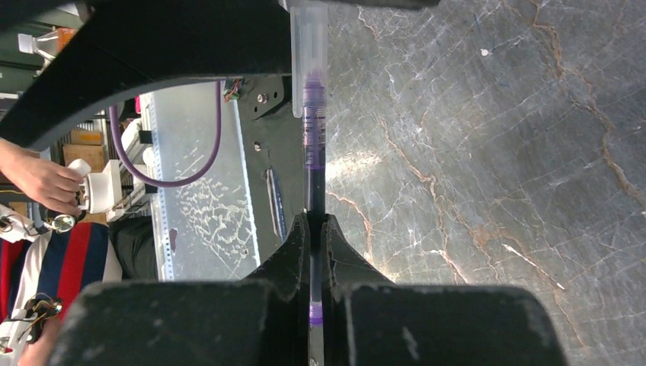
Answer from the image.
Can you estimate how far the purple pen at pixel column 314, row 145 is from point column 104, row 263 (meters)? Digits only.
0.978
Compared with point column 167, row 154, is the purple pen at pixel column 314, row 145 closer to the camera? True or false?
true
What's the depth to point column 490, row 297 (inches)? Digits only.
1.3
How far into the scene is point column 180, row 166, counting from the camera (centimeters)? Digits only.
56.9
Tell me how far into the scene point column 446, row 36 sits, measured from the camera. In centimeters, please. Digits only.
20.1
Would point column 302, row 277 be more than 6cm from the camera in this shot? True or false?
true
